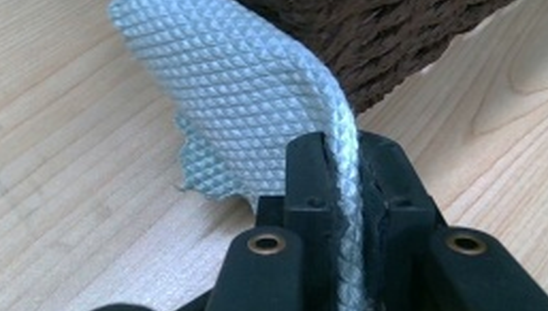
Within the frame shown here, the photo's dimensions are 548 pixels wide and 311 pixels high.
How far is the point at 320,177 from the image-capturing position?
0.279 feet

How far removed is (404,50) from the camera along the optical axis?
155mm

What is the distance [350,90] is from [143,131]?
0.076m

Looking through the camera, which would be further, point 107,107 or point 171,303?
point 107,107

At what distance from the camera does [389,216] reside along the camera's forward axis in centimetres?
7.5

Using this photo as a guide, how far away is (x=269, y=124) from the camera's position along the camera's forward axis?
4.38 inches

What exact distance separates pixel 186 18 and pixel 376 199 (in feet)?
0.200

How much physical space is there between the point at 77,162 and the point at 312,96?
0.104m

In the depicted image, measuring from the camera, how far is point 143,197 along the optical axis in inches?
6.32

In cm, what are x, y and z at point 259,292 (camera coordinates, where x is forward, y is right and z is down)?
(6.2, -0.2, 1.8)

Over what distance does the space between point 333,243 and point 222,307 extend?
2.7 cm

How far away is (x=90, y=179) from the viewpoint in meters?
0.163

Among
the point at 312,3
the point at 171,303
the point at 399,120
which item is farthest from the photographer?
the point at 399,120

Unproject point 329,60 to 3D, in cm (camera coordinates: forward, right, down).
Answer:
(11.9, 1.4, -2.5)

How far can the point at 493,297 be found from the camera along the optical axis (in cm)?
6.0

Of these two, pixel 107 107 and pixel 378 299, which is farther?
pixel 107 107

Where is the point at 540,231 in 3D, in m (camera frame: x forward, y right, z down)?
(0.155, 0.091, 0.026)

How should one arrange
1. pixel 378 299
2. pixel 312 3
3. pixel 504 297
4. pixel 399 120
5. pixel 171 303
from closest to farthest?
pixel 504 297 → pixel 378 299 → pixel 312 3 → pixel 171 303 → pixel 399 120

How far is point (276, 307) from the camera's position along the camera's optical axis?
0.195ft

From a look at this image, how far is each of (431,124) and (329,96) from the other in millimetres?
92

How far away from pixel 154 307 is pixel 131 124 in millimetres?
66

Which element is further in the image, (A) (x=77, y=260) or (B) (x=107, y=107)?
(B) (x=107, y=107)

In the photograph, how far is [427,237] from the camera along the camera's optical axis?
7.4cm
